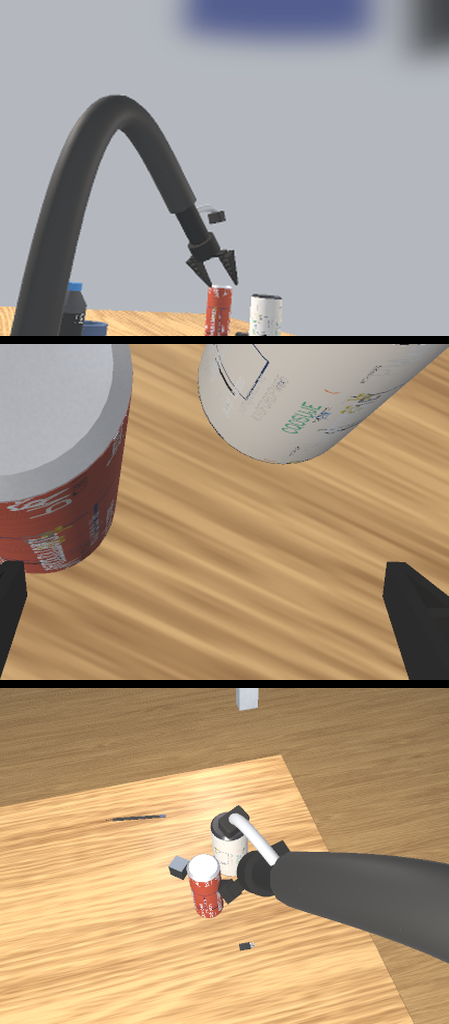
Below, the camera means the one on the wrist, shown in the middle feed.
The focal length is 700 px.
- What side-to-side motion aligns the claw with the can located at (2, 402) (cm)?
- Around 3.8 cm left.
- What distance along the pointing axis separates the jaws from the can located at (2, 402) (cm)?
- That'd be 1.8 cm.
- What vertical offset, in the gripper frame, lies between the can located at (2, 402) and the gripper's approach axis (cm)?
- Go 2.8 cm up.
